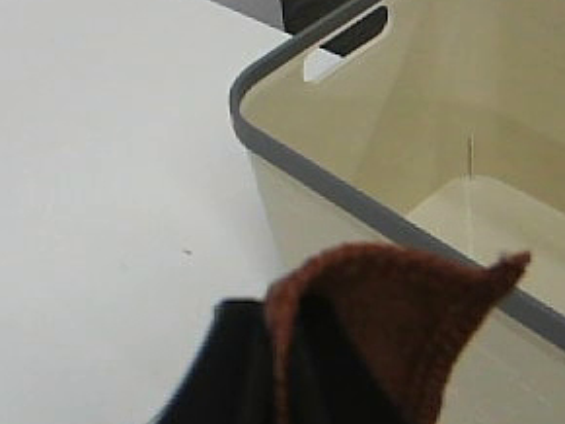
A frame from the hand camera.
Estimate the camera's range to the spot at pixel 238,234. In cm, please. 79.8
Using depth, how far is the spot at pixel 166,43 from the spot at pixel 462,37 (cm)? 38.3
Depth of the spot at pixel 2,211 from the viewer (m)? 0.859
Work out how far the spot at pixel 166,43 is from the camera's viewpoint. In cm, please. 102.1
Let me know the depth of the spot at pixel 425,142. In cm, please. 79.4
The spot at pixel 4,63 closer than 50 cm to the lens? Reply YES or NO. NO
